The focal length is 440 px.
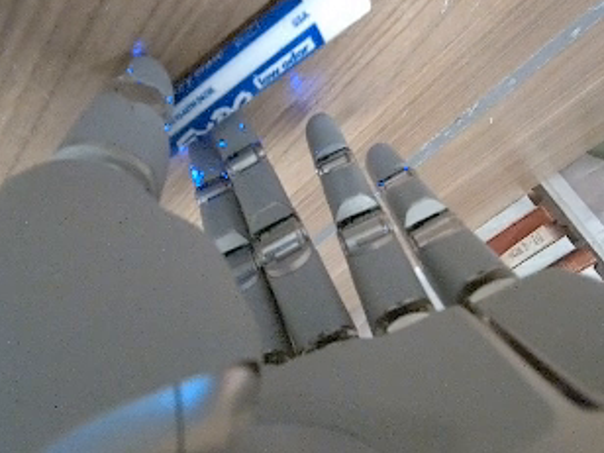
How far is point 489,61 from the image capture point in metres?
0.178

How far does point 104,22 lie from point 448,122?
15.2 centimetres

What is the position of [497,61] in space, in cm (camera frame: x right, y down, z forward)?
(7.7, -6.1, 18.1)

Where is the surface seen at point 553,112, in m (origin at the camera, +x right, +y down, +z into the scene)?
(0.131, -0.055, 0.238)

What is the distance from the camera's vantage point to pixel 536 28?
0.174 m

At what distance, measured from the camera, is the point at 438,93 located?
0.180 m

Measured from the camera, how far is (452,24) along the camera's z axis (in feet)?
0.497

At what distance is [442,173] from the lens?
240 millimetres

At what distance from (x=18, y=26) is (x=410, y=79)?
0.414ft

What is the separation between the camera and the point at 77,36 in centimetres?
9.8

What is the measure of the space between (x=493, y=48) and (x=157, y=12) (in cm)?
12.9

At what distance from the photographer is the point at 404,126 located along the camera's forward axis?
0.619 ft

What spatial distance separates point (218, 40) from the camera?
0.115m

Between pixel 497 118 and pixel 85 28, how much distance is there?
18.7 cm

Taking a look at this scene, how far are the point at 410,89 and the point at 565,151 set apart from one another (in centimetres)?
17.1

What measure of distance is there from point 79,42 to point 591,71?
0.749 feet

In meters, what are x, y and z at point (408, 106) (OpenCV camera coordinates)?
(0.042, -0.044, 0.179)

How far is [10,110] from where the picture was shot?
0.343 ft
